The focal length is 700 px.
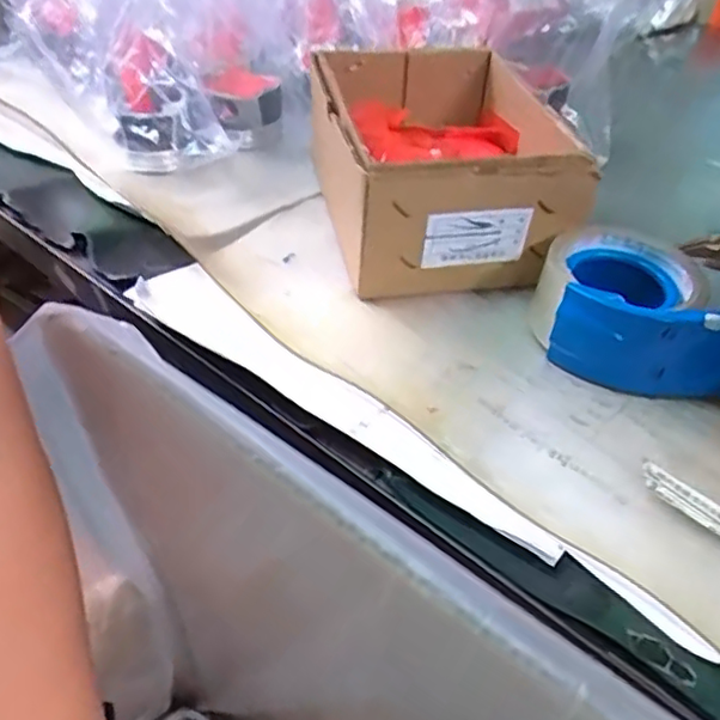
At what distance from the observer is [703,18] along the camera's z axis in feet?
3.102

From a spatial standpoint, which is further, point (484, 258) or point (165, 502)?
point (484, 258)

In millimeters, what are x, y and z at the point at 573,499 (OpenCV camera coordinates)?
(110, 72, 361)

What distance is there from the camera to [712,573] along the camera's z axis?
1.076 ft

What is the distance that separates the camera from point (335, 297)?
46.5 centimetres

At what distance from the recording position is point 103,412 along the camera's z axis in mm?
259

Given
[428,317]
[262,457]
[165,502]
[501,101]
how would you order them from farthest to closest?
[501,101] > [428,317] > [165,502] > [262,457]

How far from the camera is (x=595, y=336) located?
1.318 ft

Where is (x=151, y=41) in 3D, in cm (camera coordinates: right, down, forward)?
(-17.0, -25.9, 56.9)

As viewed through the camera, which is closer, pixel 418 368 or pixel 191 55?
pixel 418 368

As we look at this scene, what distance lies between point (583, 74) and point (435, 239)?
0.313 m

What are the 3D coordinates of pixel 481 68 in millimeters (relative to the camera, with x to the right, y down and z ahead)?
(98, -234, 563)

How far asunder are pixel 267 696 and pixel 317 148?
0.408 meters

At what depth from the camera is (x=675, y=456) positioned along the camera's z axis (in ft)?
1.244

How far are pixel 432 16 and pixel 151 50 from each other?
10.39 inches

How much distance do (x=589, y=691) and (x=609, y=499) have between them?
0.223 m

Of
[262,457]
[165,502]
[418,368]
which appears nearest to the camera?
[262,457]

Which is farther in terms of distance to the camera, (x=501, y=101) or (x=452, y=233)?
(x=501, y=101)

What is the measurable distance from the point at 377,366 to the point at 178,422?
0.201 m

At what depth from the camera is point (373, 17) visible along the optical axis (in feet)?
2.087

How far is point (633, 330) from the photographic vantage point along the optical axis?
0.384 metres

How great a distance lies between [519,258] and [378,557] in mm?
323

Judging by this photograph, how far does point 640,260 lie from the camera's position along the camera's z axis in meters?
0.436
